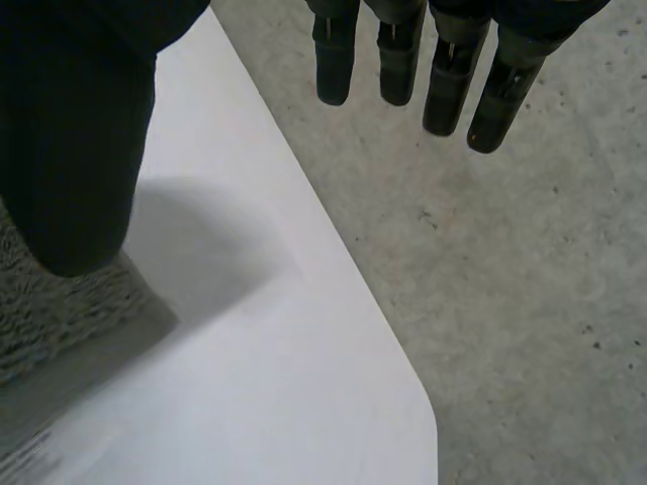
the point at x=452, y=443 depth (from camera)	540 millimeters.
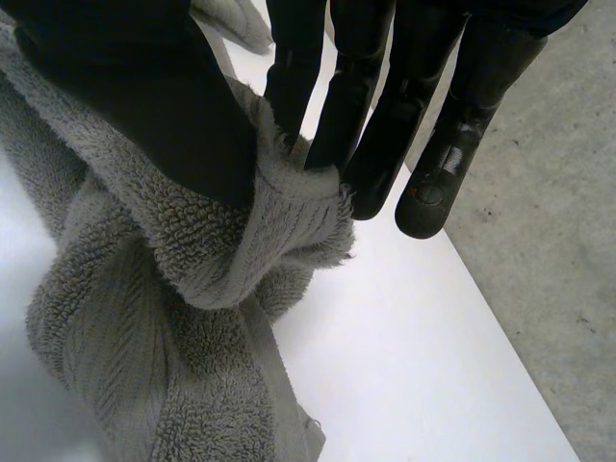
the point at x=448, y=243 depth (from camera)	635 millimeters.
